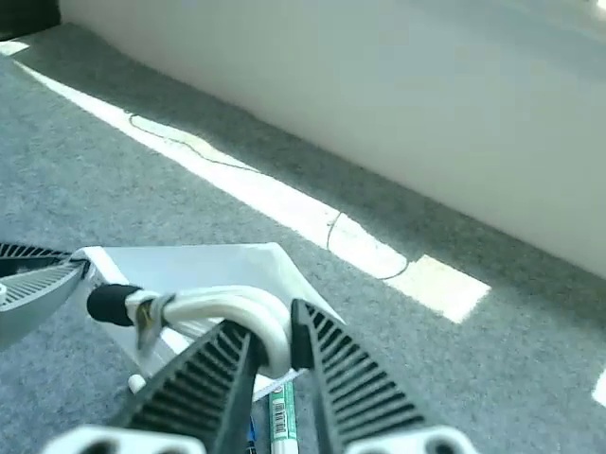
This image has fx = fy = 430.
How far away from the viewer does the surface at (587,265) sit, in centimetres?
52.1cm
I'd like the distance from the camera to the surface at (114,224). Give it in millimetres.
448mm
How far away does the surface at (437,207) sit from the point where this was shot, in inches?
22.3in
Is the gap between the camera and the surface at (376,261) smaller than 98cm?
Yes
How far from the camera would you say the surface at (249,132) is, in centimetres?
61.9cm
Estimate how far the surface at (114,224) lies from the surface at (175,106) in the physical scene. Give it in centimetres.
26.0cm
